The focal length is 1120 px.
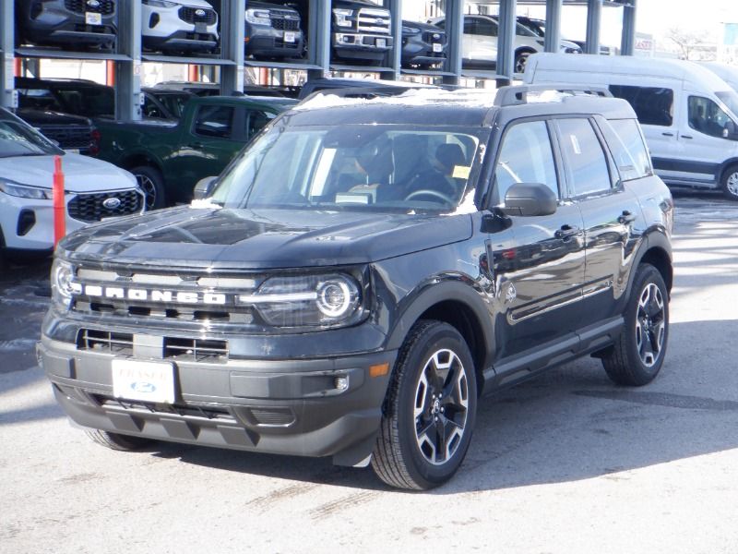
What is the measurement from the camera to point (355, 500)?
4867mm

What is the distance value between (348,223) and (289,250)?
58 centimetres

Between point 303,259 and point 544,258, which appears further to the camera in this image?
point 544,258

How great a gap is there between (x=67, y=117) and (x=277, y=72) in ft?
93.2

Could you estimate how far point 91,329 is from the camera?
479cm

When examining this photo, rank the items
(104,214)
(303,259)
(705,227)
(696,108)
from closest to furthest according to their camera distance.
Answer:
(303,259), (104,214), (705,227), (696,108)

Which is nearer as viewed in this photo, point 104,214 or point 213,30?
point 104,214

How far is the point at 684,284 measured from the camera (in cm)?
1133

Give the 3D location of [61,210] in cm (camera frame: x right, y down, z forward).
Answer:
(-277, -59, 1007)

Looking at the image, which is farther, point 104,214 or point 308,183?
point 104,214

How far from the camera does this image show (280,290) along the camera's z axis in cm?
452

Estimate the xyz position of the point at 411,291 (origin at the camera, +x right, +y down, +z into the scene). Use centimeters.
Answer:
(18, 6, 475)

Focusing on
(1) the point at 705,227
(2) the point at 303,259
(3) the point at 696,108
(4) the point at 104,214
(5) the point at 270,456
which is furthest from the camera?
(3) the point at 696,108

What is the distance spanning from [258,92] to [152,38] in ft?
8.47

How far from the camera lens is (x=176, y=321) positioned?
461cm

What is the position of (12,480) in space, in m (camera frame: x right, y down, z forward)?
(-1.65, 0.94, 5.17)

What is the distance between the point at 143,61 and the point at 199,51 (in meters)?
1.05

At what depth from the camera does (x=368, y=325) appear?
456 cm

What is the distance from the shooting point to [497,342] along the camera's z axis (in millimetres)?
5406

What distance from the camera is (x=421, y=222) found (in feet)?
16.7

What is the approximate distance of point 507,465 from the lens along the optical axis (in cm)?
540

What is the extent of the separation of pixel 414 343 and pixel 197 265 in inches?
38.7

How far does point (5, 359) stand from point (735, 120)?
16059mm
